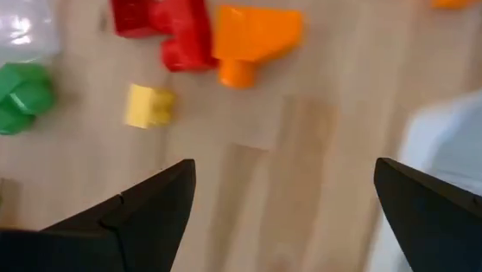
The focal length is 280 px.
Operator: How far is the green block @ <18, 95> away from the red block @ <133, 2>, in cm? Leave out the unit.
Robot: 12.8
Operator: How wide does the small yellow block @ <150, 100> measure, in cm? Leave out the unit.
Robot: 3.3
